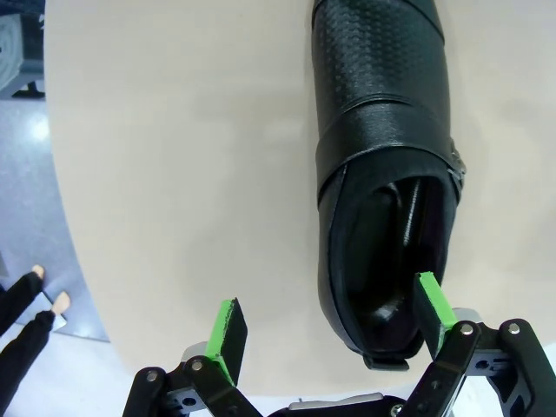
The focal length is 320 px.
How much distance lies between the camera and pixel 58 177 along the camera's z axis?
0.726 ft

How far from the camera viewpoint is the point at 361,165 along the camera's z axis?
124 millimetres

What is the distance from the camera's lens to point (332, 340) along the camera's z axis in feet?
0.893

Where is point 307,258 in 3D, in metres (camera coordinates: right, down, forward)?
(0.021, 0.034, 0.242)

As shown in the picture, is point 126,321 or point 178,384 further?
point 126,321

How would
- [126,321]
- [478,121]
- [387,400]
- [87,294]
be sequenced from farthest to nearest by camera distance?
1. [87,294]
2. [126,321]
3. [478,121]
4. [387,400]

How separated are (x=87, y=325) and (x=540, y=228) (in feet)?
6.363

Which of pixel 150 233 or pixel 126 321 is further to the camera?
pixel 126 321

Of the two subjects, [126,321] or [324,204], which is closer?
[324,204]

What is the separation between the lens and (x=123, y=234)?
0.779ft

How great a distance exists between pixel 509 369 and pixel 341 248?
0.305 ft

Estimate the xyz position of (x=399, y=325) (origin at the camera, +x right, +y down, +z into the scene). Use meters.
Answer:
(0.070, 0.066, 0.170)

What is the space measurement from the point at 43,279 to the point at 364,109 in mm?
1899

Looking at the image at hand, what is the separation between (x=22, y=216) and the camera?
4.099 feet

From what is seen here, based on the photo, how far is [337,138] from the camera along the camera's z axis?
0.137 meters

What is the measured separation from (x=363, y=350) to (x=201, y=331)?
16.5cm

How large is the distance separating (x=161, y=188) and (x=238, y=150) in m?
0.066

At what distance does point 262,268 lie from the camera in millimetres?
245

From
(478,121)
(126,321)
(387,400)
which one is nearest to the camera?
(387,400)

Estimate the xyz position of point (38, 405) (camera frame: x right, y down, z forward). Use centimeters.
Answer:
(-224.8, 178.2, 189.2)

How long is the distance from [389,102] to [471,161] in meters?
0.135

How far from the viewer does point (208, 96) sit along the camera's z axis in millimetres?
201

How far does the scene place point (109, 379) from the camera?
5.250 ft
